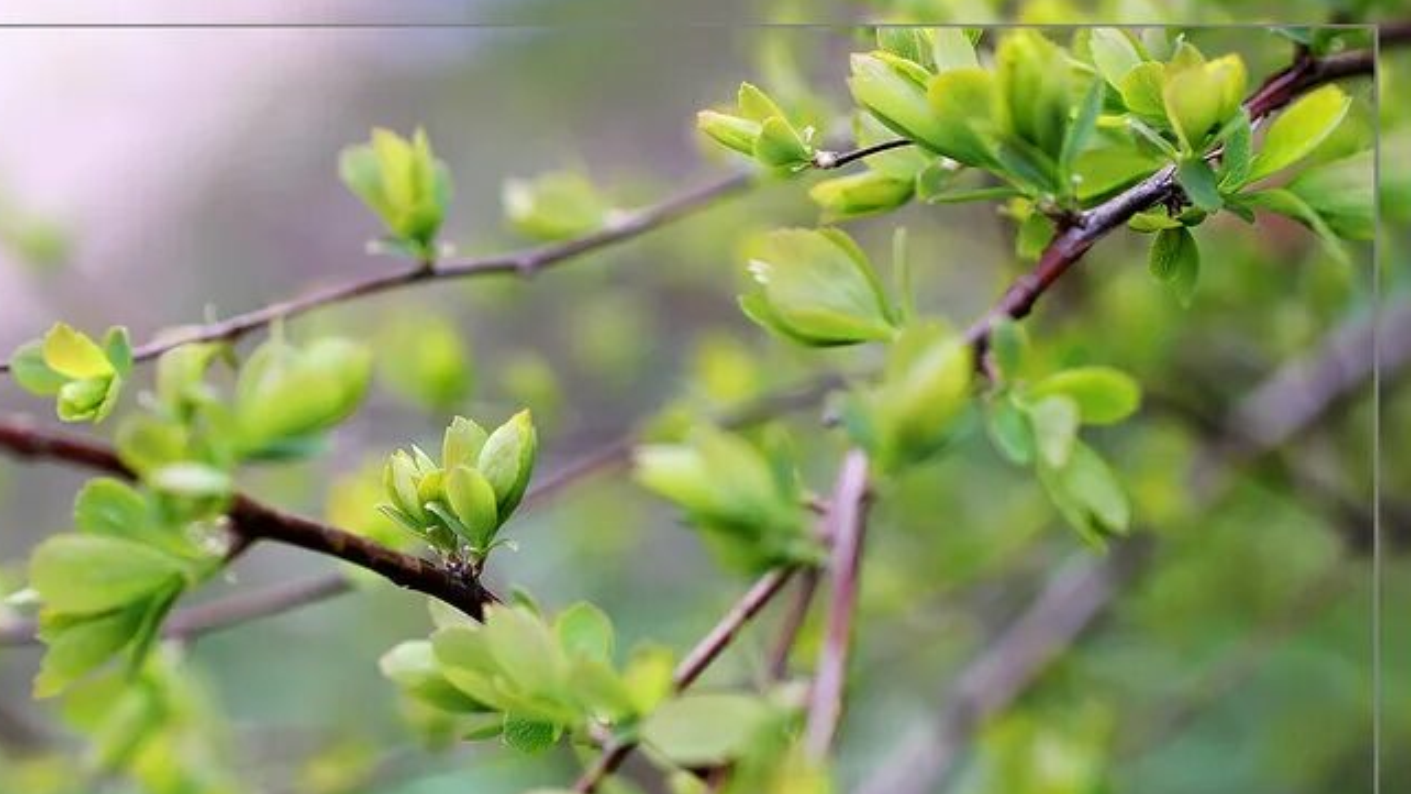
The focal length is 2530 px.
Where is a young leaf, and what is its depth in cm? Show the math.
Pixel: (704, 726)
Edges: (642, 740), (772, 711)
Apparent size = √((772 − 642)² + (740 − 711)²) = 133 px
Actual size ≈ 1.3 cm
Depth = focal length × actual size ÷ apparent size = 2530 × 1.3 ÷ 133 = 24.7 cm
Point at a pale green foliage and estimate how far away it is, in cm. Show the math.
Pixel: (530, 674)
Edges: (381, 667), (669, 680)
Apparent size = √((669 − 381)² + (680 − 667)²) = 288 px
Actual size ≈ 3.1 cm
Depth = focal length × actual size ÷ apparent size = 2530 × 3.1 ÷ 288 = 27.2 cm
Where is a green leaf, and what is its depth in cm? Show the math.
Pixel: (816, 289)
Edges: (750, 260), (895, 324)
Apparent size = √((895 − 750)² + (324 − 260)²) = 158 px
Actual size ≈ 1.8 cm
Depth = focal length × actual size ÷ apparent size = 2530 × 1.8 ÷ 158 = 28.8 cm
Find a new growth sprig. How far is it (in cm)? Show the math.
Pixel: (462, 487)
Edges: (412, 531), (535, 427)
Apparent size = √((535 − 412)² + (531 − 427)²) = 161 px
Actual size ≈ 1.8 cm
Depth = focal length × actual size ÷ apparent size = 2530 × 1.8 ÷ 161 = 28.3 cm
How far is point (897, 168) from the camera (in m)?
0.30
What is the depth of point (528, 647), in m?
0.26
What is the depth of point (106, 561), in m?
0.27
